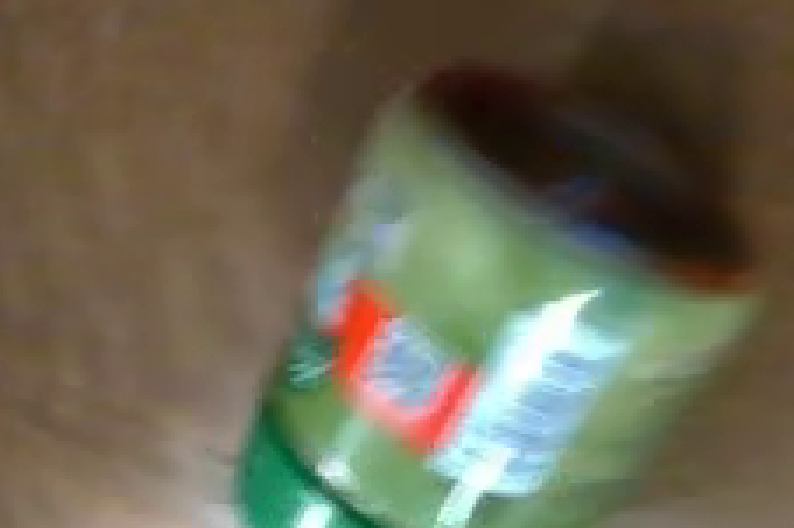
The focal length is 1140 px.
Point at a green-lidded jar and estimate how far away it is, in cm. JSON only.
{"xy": [533, 281], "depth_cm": 16.9}
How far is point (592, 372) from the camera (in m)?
0.176
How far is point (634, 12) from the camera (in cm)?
21.4
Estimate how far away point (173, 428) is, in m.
0.313
